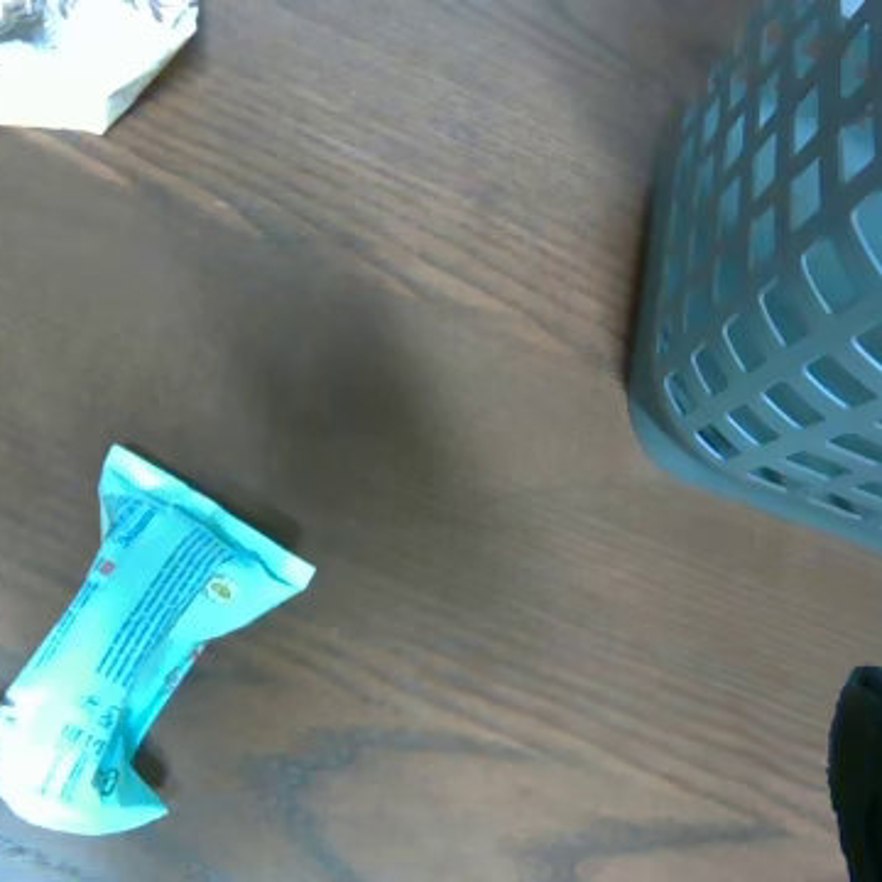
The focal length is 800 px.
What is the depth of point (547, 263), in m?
0.396
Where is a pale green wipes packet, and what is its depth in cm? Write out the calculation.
Location: (189, 574)
Edge pixels: (22, 817), (216, 505)
Span in pixels = √((216 - 22)² + (817 - 505)²) = 367 px
Physical span ≈ 11.4 cm
Depth = focal length × physical span / span in pixels = 800 × 11.4 / 367 = 24.9 cm
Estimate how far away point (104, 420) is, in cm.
31.2
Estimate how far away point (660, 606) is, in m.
0.343
